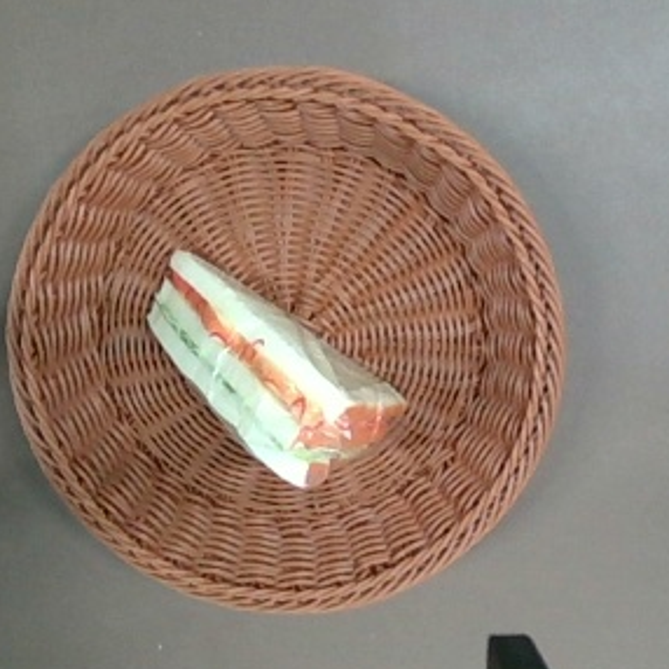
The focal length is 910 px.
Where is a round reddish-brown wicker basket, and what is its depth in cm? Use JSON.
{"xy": [326, 188], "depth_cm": 50.4}
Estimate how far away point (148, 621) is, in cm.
56.7
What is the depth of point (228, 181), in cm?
50.3
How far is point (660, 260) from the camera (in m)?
0.53
